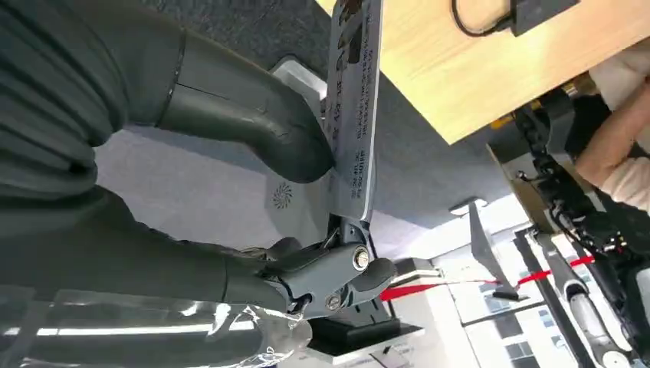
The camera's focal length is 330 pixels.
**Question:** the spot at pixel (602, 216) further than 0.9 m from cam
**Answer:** yes

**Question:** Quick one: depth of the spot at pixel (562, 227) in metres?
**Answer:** 1.65

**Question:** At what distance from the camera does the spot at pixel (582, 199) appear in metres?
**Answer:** 1.57

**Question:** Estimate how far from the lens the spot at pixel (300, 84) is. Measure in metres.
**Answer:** 1.37

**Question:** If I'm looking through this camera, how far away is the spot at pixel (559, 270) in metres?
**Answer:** 1.53

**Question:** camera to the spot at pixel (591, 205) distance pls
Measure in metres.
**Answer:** 1.54

